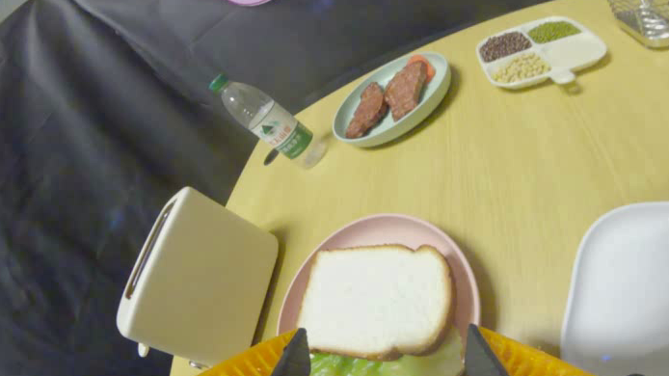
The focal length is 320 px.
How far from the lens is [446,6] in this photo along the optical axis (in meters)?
0.573

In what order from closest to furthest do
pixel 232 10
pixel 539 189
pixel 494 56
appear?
1. pixel 539 189
2. pixel 494 56
3. pixel 232 10

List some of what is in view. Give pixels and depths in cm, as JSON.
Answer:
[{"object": "pink plate", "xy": [465, 285], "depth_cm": 20.3}]

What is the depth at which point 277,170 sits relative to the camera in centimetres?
65.2

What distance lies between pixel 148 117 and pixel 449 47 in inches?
32.96

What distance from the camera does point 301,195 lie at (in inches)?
19.86

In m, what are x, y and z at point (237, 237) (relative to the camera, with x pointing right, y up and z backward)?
(-0.125, -0.070, -0.387)

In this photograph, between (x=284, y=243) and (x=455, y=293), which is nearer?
(x=455, y=293)

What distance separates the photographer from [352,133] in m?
0.477

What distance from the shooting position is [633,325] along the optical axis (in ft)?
0.338

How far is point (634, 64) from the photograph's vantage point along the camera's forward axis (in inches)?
8.29

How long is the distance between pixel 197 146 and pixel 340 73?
19.41 inches

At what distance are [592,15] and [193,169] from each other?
1.054m

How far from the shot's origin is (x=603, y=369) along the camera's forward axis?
9.9 cm

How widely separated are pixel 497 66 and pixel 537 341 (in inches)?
14.35

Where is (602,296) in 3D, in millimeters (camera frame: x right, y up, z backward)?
(162, -75, -131)

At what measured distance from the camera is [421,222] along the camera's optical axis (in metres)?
0.247

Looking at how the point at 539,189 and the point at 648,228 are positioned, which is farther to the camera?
the point at 539,189
